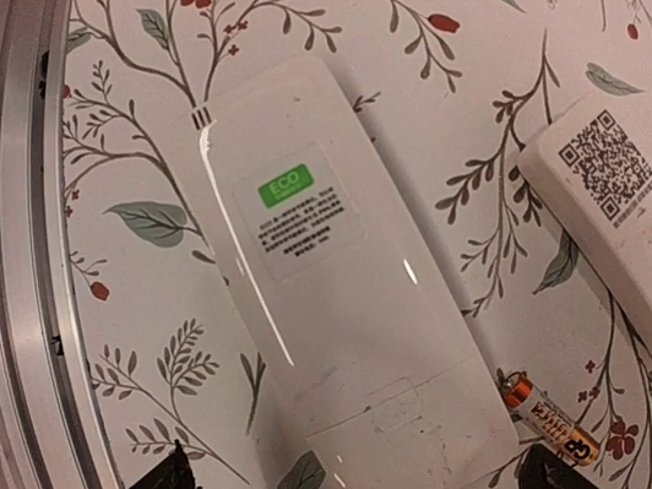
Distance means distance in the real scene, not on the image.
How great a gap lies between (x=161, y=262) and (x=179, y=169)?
0.108 ft

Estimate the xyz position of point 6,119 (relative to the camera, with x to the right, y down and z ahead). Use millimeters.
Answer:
(-147, -58, 149)

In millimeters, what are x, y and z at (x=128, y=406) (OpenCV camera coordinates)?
(-71, 57, 130)

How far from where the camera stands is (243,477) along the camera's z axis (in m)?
0.124

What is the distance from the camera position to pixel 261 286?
0.371ft

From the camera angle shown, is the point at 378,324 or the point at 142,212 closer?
the point at 378,324

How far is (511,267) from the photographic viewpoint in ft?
0.401

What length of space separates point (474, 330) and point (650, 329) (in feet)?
0.196

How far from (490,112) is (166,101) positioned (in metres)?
0.114

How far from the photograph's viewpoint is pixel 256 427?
0.411ft

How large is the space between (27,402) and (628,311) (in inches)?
9.03

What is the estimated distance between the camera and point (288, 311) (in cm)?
11.1

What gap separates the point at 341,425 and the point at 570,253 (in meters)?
0.090

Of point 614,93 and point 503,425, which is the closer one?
point 503,425

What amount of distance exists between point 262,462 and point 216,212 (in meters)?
0.081

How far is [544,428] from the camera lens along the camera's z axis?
4.33 inches

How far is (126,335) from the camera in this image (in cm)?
13.3

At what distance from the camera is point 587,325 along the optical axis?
4.62 inches

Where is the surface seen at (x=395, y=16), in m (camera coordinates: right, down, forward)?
(0.024, -0.082, 0.134)

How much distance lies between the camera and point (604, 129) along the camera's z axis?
0.103 m
